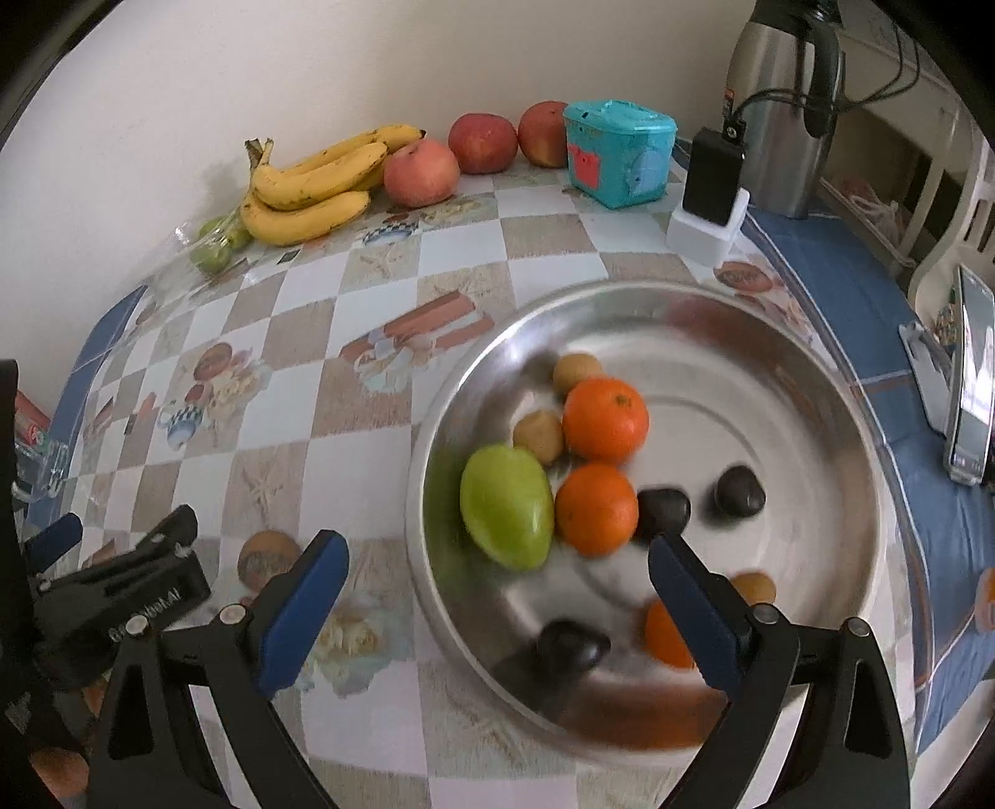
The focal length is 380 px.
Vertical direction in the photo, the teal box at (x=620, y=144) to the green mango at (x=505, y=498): down.
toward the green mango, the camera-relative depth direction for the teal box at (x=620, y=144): closer
